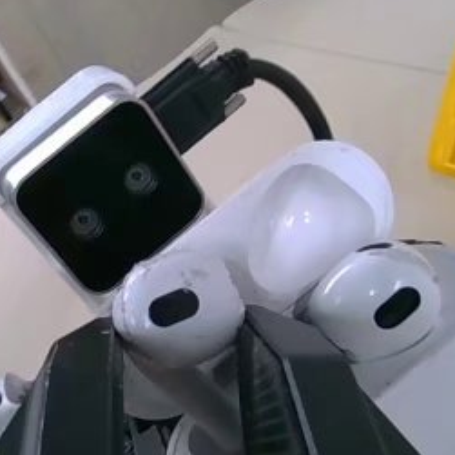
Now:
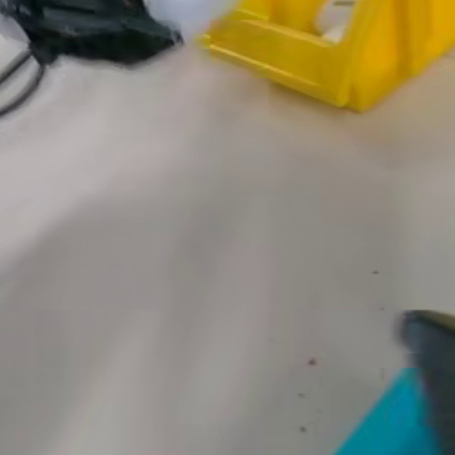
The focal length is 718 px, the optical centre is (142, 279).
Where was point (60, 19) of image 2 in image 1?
moved
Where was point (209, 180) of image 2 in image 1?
out of view
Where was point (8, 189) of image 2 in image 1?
hidden
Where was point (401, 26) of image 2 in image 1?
out of view
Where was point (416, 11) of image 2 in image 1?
out of view
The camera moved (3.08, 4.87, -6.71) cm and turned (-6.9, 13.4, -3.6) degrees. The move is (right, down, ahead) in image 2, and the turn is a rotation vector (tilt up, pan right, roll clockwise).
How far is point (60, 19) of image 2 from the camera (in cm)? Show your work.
In image 1: it moved, so can't triangulate
Estimated depth ≈ 29.2 cm
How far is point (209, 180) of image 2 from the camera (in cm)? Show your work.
In image 1: out of view, so can't triangulate
Estimated depth ≈ 39.0 cm
